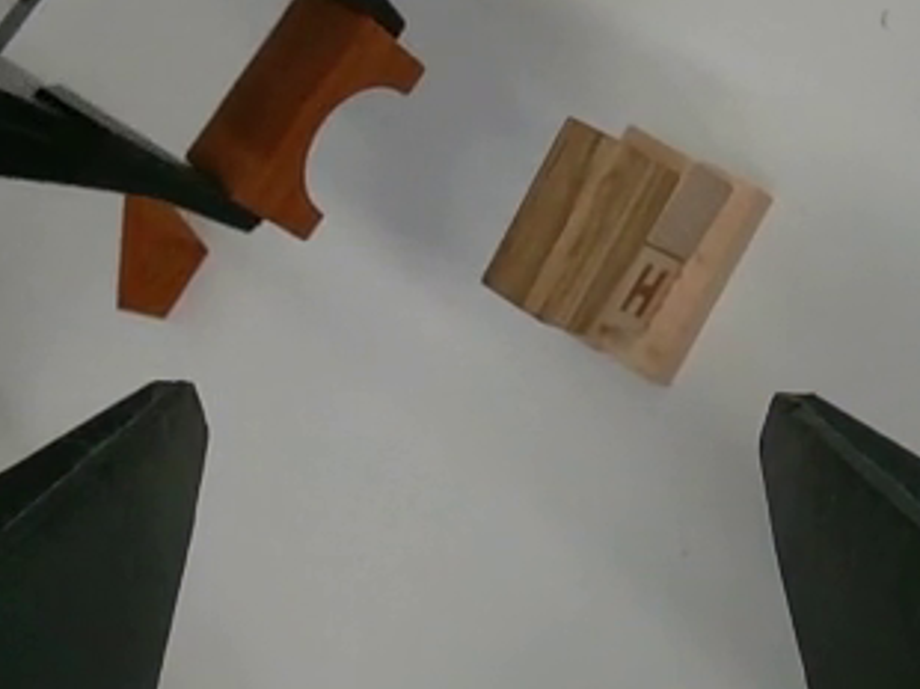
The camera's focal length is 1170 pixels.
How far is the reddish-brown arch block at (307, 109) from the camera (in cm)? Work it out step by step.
Real size ≈ 5.8 cm
Edges: (242, 203), (369, 21)
Size in pixels = √((369 - 242)² + (203 - 21)²) = 222 px
Depth = focal length · real size / size in pixels = 1170 · 5.8 / 222 = 30.6 cm
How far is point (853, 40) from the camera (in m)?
0.394
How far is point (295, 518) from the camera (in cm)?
48.8
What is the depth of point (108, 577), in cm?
11.4
